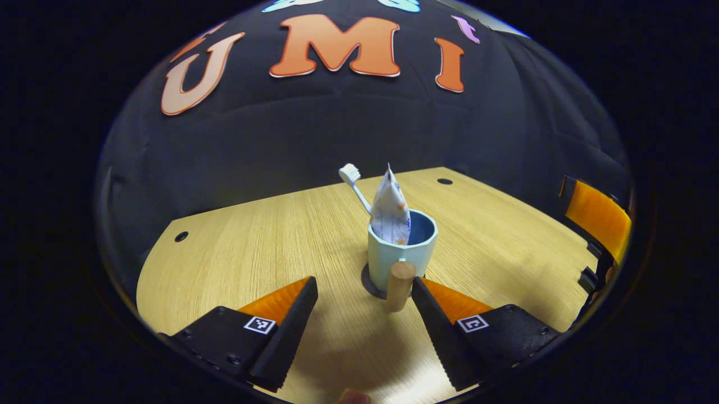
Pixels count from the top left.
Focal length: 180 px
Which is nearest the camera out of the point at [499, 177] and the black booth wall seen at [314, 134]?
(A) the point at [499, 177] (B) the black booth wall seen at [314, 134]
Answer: B
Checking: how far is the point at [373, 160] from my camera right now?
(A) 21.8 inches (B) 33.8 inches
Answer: A
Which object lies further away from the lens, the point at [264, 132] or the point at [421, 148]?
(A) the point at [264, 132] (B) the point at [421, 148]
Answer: B
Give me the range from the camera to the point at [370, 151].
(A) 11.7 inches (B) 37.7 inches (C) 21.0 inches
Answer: C
